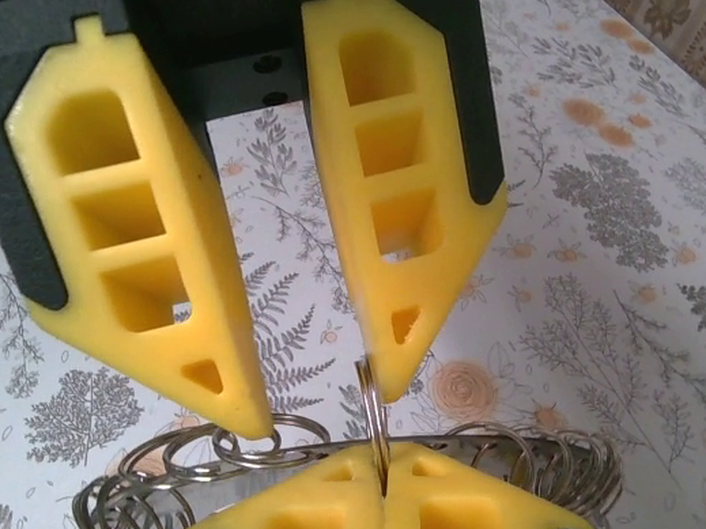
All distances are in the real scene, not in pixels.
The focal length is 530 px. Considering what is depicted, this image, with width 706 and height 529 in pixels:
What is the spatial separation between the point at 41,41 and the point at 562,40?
2.054 ft

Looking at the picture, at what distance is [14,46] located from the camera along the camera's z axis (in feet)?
0.241

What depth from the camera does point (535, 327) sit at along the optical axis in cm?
36.0

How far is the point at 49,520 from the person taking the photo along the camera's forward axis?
11.00 inches

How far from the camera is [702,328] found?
36.4 cm

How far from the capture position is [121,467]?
11.08 inches

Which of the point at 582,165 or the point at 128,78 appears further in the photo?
the point at 582,165

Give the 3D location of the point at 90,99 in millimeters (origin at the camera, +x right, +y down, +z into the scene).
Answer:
(-37, -23, 75)

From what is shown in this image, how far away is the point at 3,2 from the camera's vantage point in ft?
0.243

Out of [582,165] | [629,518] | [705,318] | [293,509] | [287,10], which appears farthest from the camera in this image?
[582,165]

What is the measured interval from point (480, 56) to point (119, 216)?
0.199 ft

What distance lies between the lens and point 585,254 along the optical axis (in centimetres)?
40.0

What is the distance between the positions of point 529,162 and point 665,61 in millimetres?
258

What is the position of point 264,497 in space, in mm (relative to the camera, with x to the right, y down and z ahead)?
(-12, 32, 72)

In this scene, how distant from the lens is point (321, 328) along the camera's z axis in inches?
13.93

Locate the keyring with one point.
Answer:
[555,456]

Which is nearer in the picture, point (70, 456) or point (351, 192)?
point (351, 192)

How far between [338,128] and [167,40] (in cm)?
4.7
